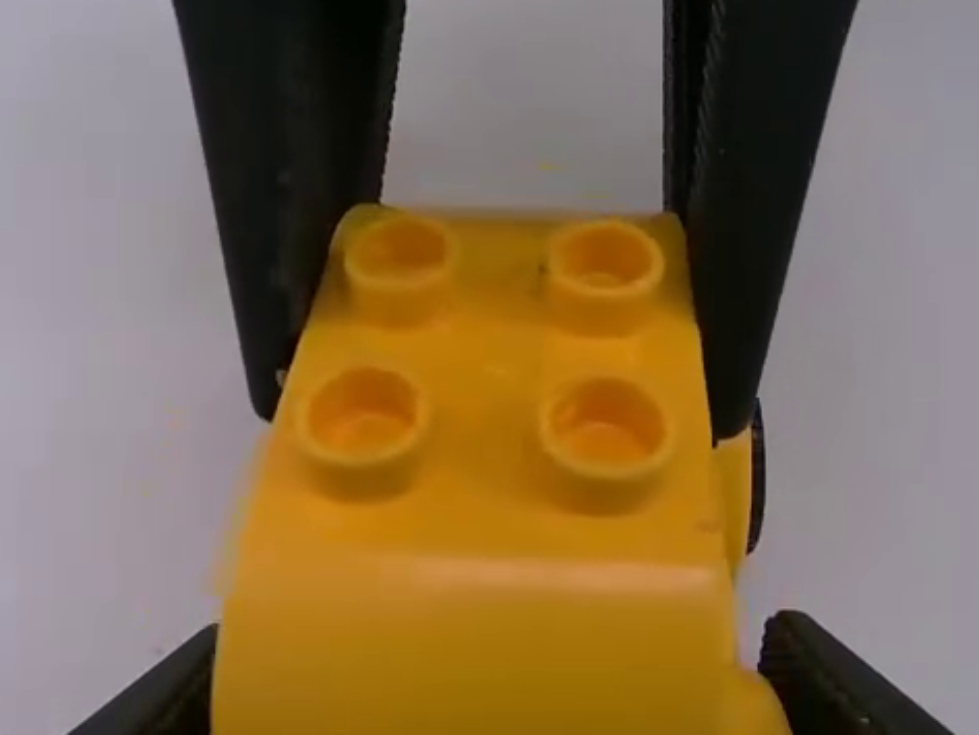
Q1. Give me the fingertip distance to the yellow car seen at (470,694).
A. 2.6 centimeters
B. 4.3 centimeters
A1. B.

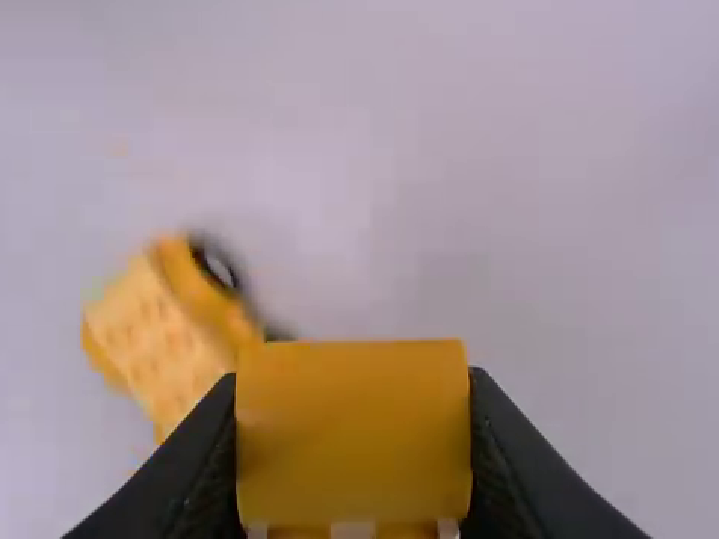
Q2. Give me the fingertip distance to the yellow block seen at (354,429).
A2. 1.7 centimeters.

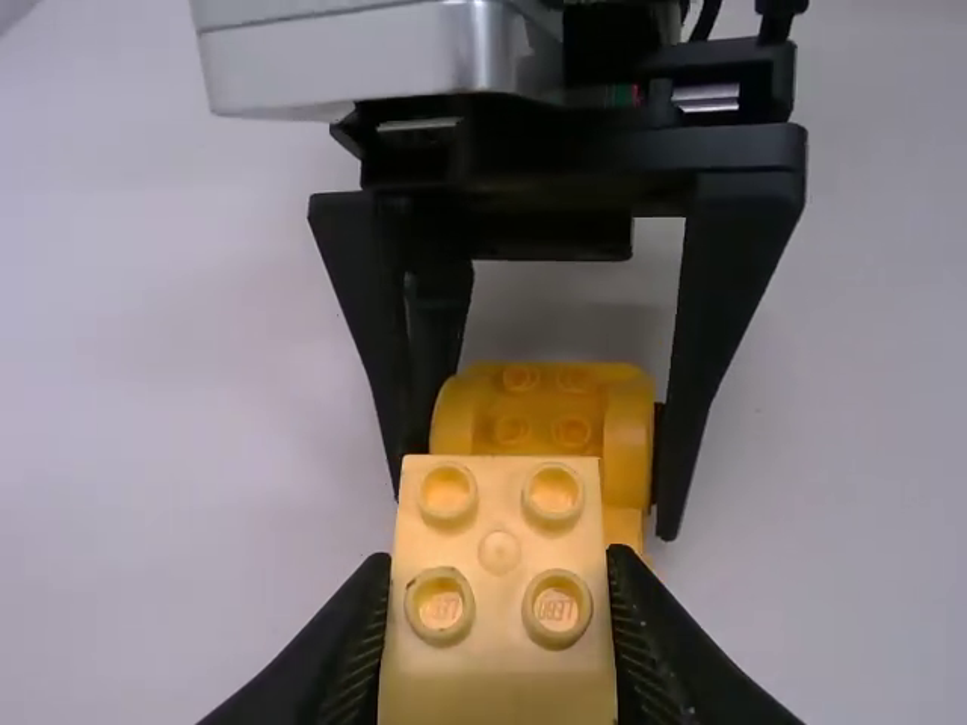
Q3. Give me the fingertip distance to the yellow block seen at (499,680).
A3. 1.8 centimeters.

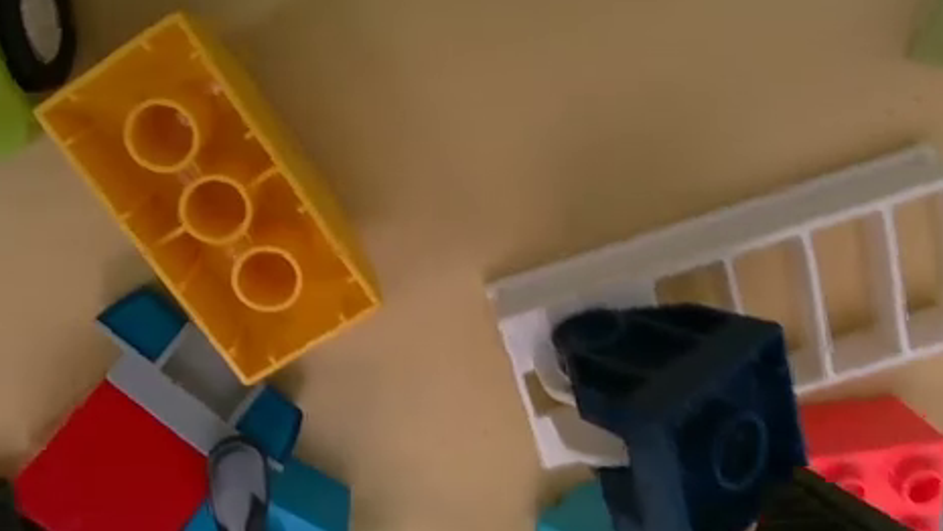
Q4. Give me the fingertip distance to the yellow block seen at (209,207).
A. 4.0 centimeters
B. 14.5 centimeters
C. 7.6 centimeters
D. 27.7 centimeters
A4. C.

